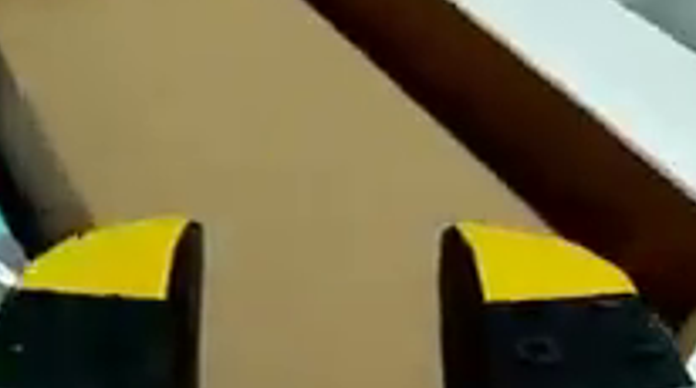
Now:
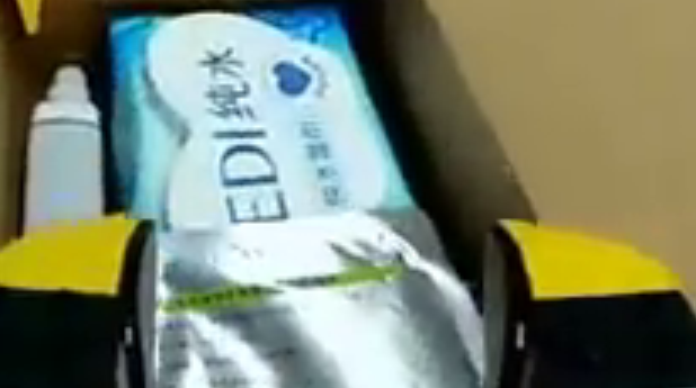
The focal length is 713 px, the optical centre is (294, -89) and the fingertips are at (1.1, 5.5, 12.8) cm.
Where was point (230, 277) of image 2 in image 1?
out of view
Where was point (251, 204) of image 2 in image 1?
out of view
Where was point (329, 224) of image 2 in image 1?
out of view
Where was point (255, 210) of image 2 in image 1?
out of view
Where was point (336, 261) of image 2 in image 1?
out of view
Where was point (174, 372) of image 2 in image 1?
out of view
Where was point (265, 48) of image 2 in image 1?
out of view
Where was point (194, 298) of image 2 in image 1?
out of view
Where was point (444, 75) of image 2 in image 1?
[25, 126]
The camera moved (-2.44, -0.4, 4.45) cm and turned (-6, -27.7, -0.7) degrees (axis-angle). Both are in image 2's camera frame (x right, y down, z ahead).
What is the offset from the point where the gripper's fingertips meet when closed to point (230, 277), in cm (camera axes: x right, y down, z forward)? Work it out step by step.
Same point in image 1: out of view, so can't triangulate
Estimated depth ≈ 17.7 cm
Right of the camera ≈ -1.7 cm
Down from the camera ≈ 10.1 cm
From the fingertips = (right, down, depth) − fingertips = (-1.7, 10.1, 17.7) − (1.1, 5.5, 12.8) = (-2.8, 4.6, 4.9) cm
Is that point where the fingertips would close? no
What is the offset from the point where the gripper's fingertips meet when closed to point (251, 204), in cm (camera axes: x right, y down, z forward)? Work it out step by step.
Same point in image 1: out of view, so can't triangulate
Estimated depth ≈ 20.1 cm
Right of the camera ≈ -1.3 cm
Down from the camera ≈ 8.8 cm
From the fingertips = (right, down, depth) − fingertips = (-1.3, 8.8, 20.1) − (1.1, 5.5, 12.8) = (-2.4, 3.3, 7.3) cm
Is that point where the fingertips would close? no
